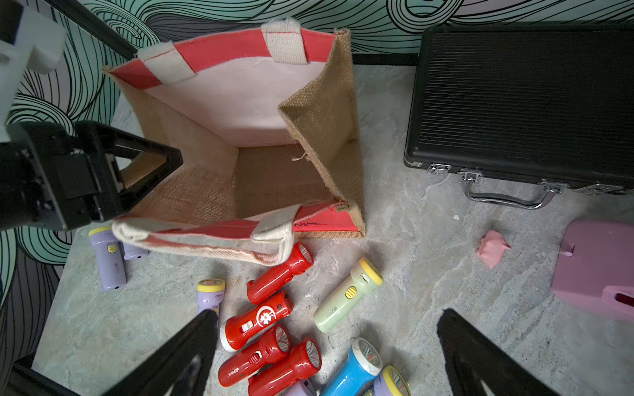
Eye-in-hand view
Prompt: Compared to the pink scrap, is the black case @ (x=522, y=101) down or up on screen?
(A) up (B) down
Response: (A)

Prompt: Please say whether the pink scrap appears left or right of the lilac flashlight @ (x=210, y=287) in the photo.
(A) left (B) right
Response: (B)

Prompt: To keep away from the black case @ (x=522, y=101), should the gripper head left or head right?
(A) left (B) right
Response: (A)

